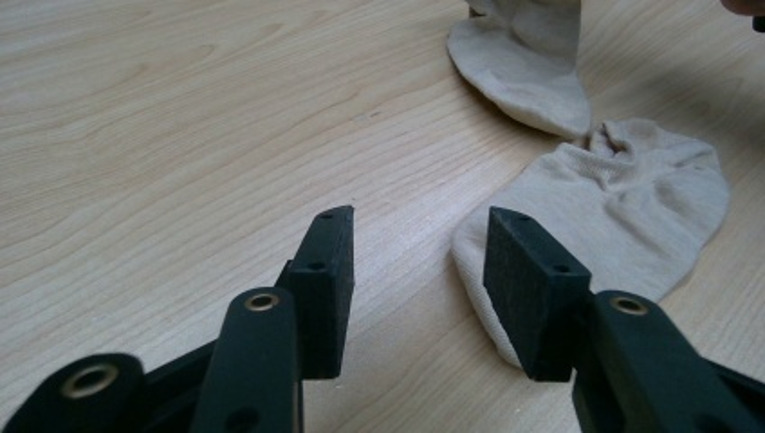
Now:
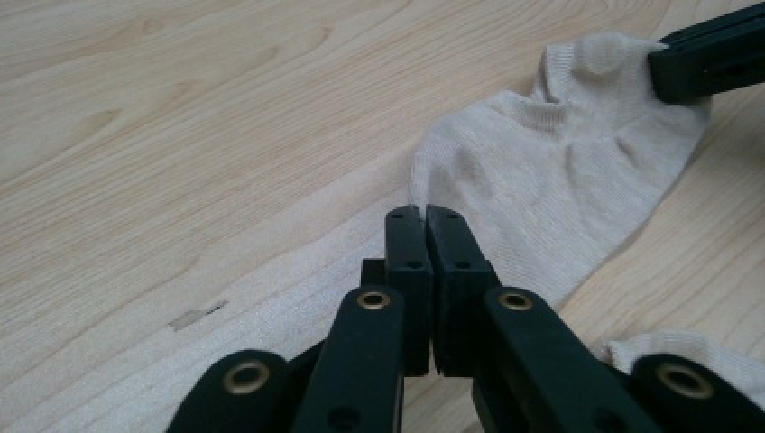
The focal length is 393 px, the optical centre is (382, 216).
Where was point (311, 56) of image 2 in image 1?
[397, 0]
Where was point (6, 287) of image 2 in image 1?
[247, 102]
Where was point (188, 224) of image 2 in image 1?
[344, 79]
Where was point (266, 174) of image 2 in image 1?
[385, 57]
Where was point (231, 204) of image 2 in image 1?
[368, 71]
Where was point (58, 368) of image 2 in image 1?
[292, 136]
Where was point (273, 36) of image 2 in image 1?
out of view
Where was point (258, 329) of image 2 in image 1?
[401, 124]
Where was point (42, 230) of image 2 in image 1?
[256, 78]
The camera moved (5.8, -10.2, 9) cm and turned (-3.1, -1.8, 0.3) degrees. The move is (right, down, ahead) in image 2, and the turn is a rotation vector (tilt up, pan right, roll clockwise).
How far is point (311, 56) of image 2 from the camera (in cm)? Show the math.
Same point in image 1: (397, 0)
Lens distortion: small
Corrected for the turn = (397, 0) rotated by (3.1, 1.8, -0.3) degrees = (409, -29)
Shift in x = 409 - 311 = 98 px
Pixels from centre = 409 - 382 = 27 px
Depth = (focal length * move right - pixels from centre * move ahead) / shift = (393 * 5.8 - 27 * 9) / 98 = (2279.4 - 243) / 98 = 2036.4 / 98 = 20.8 cm
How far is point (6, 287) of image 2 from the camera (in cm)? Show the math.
Same point in image 1: (247, 102)
Lens distortion: small
Corrected for the turn = (247, 102) rotated by (3.1, 1.8, -0.3) degrees = (258, 81)
Shift in x = 258 - 6 = 252 px
Pixels from centre = 258 - 382 = -124 px
Depth = (focal length * move right - pixels from centre * move ahead) / shift = (393 * 5.8 - (-124) * 9) / 252 = (2279.4 - (-1116)) / 252 = 3395.4 / 252 = 13.5 cm
